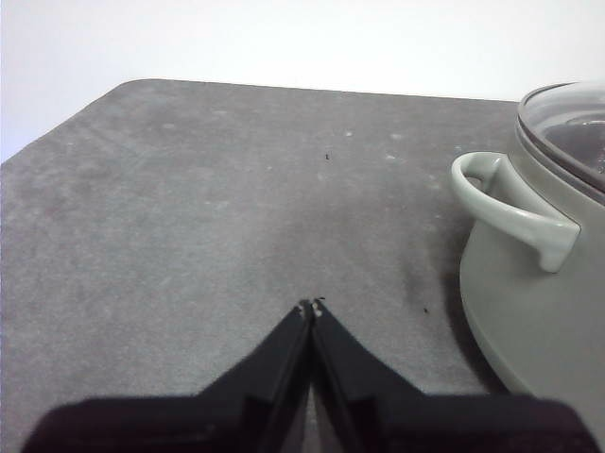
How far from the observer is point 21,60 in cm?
72.6

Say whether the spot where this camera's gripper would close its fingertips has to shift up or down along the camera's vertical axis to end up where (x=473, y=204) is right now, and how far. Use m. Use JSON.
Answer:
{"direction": "up", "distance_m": 0.037}

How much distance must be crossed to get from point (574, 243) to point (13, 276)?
1.144 feet

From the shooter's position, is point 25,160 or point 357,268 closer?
point 357,268

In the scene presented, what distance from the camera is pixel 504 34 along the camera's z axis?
0.68 metres

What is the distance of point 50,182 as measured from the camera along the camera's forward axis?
42.6cm

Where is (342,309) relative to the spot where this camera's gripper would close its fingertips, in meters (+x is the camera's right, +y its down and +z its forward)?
(0.023, 0.031, 0.167)

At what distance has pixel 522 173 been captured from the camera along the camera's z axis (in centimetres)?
20.9

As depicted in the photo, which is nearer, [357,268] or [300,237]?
[357,268]

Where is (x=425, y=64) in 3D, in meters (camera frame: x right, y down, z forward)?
(0.192, -0.269, 0.713)

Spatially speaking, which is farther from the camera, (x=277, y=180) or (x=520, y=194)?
(x=277, y=180)

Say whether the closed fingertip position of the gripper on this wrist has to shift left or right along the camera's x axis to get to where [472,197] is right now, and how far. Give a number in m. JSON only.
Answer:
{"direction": "right", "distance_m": 0.073}

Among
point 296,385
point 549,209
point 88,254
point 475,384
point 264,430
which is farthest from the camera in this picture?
point 88,254

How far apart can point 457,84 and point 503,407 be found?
759 mm

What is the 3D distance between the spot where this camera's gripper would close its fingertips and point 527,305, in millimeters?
127

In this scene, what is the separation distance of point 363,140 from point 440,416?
0.53 metres

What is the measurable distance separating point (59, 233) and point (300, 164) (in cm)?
24.7

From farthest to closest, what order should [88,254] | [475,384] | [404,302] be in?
1. [88,254]
2. [404,302]
3. [475,384]

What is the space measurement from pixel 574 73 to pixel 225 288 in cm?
70.6

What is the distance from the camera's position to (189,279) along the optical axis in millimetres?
316

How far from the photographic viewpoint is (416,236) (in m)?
0.38

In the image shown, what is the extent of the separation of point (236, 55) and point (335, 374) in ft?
2.34

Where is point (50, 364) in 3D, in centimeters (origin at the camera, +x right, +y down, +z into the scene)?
(-15.0, 8.0, 25.0)

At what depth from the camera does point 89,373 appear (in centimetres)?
24.7

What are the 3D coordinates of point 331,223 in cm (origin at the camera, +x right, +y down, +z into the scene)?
(2.0, -0.3, 38.9)

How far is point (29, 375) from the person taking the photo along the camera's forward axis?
0.24 m

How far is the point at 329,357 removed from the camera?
0.09 meters
